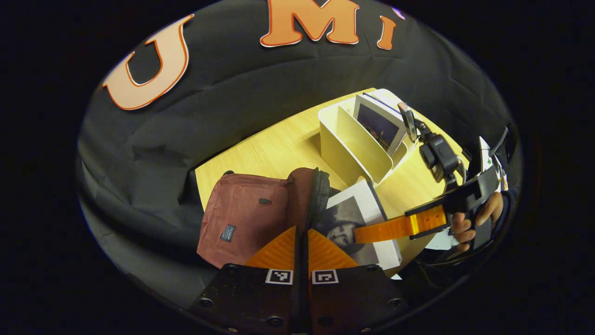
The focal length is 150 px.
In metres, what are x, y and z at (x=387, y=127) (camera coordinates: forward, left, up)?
(0.282, -0.210, 0.110)

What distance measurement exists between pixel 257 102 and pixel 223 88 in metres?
0.13

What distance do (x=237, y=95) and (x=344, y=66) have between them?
1.429ft

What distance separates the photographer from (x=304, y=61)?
34.2 cm

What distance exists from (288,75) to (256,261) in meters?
0.50

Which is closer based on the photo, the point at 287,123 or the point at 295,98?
the point at 295,98

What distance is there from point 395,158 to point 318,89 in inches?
16.06

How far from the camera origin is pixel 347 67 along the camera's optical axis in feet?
1.45

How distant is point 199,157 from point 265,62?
438 mm

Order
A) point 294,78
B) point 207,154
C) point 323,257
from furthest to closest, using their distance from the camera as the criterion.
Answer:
point 207,154
point 294,78
point 323,257

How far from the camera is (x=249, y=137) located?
571 millimetres

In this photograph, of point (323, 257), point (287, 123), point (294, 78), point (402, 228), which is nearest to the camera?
point (323, 257)

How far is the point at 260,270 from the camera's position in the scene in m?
0.06

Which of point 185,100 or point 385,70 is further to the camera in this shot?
point 385,70

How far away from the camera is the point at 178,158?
1.325ft

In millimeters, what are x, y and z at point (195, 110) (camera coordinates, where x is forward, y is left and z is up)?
(303, 279, 184)

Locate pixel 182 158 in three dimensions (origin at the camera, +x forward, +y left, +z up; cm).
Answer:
(42.0, 42.3, 4.2)

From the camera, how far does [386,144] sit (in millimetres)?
317

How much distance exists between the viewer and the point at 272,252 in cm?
8.7

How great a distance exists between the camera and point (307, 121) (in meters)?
0.59

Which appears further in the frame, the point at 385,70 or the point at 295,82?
the point at 385,70

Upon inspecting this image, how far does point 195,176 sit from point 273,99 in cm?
48.0

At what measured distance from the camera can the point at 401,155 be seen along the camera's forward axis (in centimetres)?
34.1
